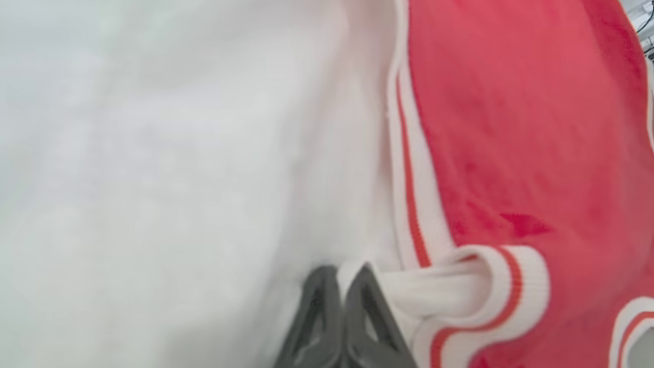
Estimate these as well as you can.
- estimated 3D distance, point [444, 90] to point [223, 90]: 7.5 cm.
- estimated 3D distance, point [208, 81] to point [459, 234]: 7.7 cm.
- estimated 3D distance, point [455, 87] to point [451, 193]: 3.6 cm.
